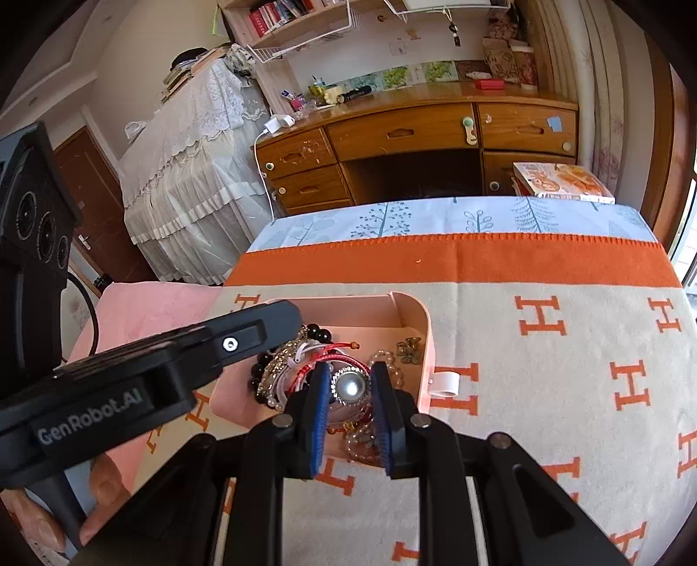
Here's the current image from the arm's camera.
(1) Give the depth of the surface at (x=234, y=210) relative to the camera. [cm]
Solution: 107.7cm
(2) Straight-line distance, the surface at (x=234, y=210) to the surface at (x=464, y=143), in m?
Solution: 0.970m
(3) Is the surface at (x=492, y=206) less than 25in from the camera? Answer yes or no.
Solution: yes
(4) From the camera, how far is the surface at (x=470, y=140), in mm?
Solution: 647mm
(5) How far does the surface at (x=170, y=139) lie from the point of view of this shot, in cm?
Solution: 98.7cm
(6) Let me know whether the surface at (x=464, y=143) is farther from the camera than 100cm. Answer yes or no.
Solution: no
